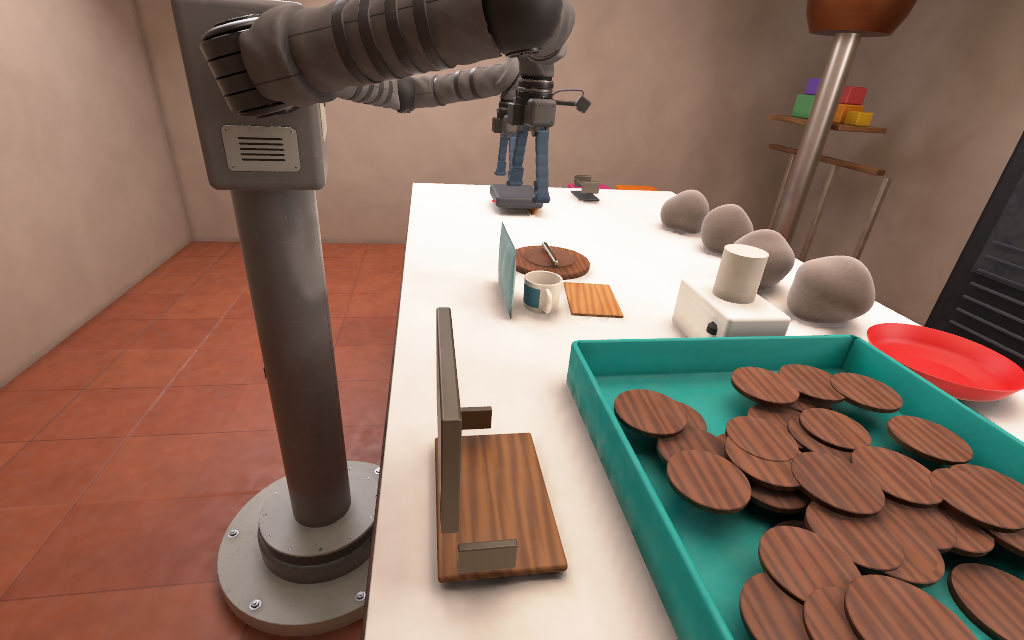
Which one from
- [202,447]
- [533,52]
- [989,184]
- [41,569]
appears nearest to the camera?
[533,52]

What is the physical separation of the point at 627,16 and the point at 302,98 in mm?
3275

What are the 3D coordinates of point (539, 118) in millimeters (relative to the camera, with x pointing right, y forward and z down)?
(48, 852, -350)

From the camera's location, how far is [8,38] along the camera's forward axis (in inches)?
77.16

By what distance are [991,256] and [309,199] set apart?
253.5cm

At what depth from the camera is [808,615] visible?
18.01 inches

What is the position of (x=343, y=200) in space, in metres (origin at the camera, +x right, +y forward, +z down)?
(-1.197, 3.485, -0.849)

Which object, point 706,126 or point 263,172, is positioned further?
point 706,126

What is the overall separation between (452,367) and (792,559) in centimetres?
40.6

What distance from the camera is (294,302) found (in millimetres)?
991

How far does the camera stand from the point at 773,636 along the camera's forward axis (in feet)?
1.46

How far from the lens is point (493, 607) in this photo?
1.640 ft

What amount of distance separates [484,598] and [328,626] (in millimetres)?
902

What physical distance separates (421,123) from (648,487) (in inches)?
128.50

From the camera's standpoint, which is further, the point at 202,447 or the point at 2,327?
the point at 2,327

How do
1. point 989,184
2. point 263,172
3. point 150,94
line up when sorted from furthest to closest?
point 150,94, point 989,184, point 263,172

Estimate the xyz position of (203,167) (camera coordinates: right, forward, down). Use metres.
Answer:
(-2.045, 3.251, -1.011)

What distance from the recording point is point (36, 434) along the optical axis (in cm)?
170.0

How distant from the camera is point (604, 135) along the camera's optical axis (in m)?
3.55

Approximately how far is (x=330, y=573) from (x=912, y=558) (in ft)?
3.95

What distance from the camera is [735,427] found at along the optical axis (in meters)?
0.69

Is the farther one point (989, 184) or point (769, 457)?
point (989, 184)

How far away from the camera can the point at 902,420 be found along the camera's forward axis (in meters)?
0.74
